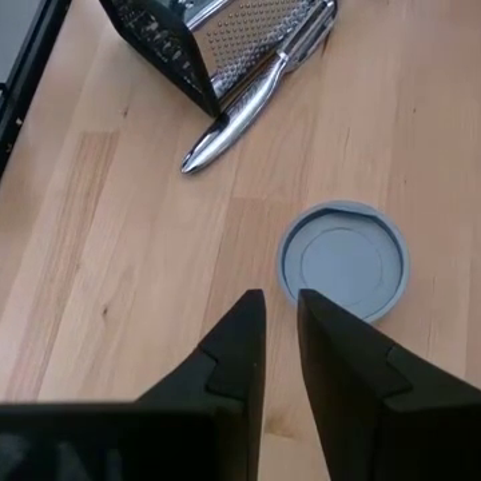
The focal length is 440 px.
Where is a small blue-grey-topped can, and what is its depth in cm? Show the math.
Position in the image: (342, 247)
Edges: (280, 242), (407, 273)
Span in pixels = √((407 − 280)² + (273 − 242)²) = 131 px
True span ≈ 6.4 cm
Depth = focal length × true span ÷ span in pixels = 440 × 6.4 ÷ 131 = 21.5 cm
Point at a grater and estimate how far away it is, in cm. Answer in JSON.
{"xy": [206, 39], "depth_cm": 24.8}
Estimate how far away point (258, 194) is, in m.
0.27
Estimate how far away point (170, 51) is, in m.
0.28
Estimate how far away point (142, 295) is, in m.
0.27
